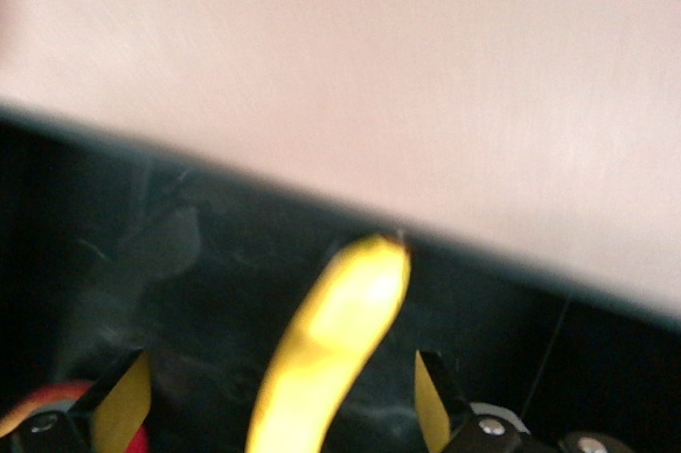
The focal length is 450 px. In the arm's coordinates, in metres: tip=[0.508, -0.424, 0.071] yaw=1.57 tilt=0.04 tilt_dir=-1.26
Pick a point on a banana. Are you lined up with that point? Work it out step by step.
Banana: pixel (325, 363)
Spot straight below the gripper: (292, 329)
Offset right in the image ≈ 0.015 m
Offset up in the image ≈ -0.013 m
Image right, in the arm's axes = (cos(yaw), sin(yaw)) = (cos(1.57), sin(1.57)) = (0.001, 1.000)
Image up, in the arm's axes = (-sin(yaw), cos(yaw)) = (-1.000, 0.001)
Move = offset right × image right + offset up × image up = 0.015 × (0.001, 1.000) + (-0.013) × (-1.000, 0.001) = (0.013, 0.015) m
New position = tip + move = (0.508, -0.424) + (0.013, 0.015) = (0.521, -0.409) m
Length of the move = √(0.013² + 0.015²) = 0.01985 m
Lined up (within 0.02 m)? 0.01985 < 0.02, so yes
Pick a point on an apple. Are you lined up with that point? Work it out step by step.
Apple: pixel (49, 402)
Spot straight below the gripper: (292, 329)
Offset right in the image ≈ -0.115 m
Offset up in the image ≈ -0.033 m
Image right, in the arm's axes = (cos(yaw), sin(yaw)) = (cos(1.57), sin(1.57)) = (0.001, 1.000)
Image up, in the arm's axes = (-sin(yaw), cos(yaw)) = (-1.000, 0.001)
Move = offset right × image right + offset up × image up = -0.115 × (0.001, 1.000) + (-0.033) × (-1.000, 0.001) = (0.033, -0.115) m
New position = tip + move = (0.508, -0.424) + (0.033, -0.115) = (0.541, -0.539) m
Length of the move = √(0.033² + (-0.115)²) = 0.120 m
Lined up (within 0.02 m)? 0.120 ≥ 0.02, so no
